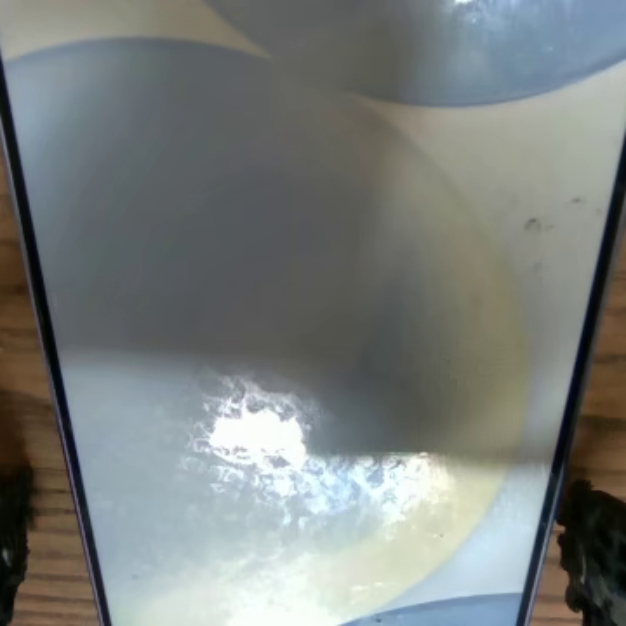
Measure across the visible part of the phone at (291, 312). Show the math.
True size ≈ 8.1 cm
Endpoints: (37, 312), (599, 312)
Size in pixels = 599 − 37 = 562 px
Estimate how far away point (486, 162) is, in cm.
7.0
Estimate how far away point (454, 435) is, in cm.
8.6
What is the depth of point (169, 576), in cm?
9.7
